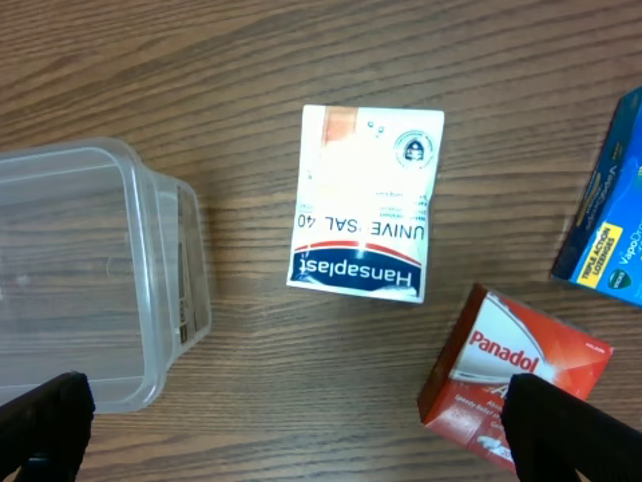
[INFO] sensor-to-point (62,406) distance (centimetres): 8
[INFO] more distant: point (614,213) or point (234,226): point (234,226)
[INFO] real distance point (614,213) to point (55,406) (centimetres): 26
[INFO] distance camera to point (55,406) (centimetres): 8
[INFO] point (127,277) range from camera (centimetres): 31
